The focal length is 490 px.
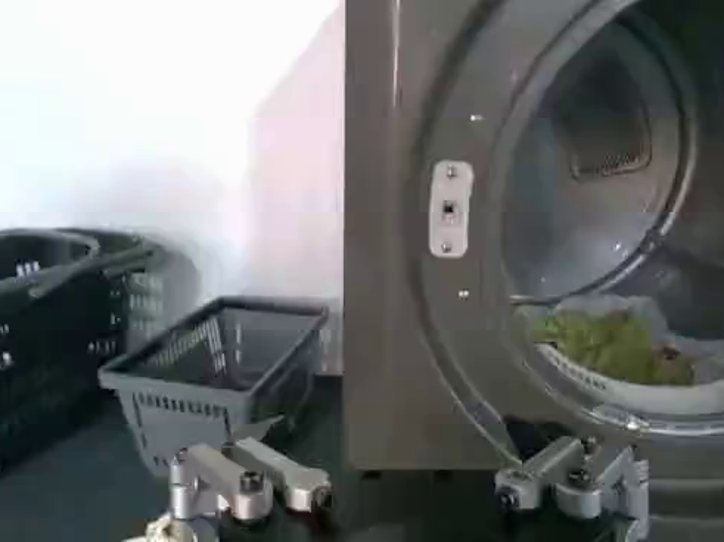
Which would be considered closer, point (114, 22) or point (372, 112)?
point (372, 112)

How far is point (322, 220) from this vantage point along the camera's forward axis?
13.2 cm

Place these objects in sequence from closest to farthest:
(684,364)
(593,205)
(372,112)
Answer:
(372,112)
(684,364)
(593,205)

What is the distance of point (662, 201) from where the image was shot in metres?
0.118

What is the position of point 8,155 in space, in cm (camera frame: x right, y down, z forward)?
(-9.8, -3.2, 13.6)

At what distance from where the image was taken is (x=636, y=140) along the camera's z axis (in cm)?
11.7

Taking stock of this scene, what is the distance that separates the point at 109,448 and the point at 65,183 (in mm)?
74

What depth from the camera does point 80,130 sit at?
0.432 feet

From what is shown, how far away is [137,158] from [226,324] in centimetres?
5.1

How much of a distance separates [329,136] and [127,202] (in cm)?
6.0

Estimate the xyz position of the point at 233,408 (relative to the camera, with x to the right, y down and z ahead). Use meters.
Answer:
(-0.024, 0.026, 0.092)

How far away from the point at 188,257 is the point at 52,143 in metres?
0.047

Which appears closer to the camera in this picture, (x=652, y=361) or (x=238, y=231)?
(x=652, y=361)

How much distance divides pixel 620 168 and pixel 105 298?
0.434ft

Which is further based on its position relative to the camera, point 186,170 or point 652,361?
point 186,170

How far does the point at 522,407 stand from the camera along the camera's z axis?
0.056 m

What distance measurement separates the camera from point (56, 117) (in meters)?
0.131

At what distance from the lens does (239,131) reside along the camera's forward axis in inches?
5.02

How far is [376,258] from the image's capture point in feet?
0.170

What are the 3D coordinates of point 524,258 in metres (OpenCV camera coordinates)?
(0.042, -0.003, 0.126)

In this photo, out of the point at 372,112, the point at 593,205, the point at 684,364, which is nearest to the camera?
the point at 372,112

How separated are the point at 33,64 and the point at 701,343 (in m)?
0.168

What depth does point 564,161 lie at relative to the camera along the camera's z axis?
0.394 feet
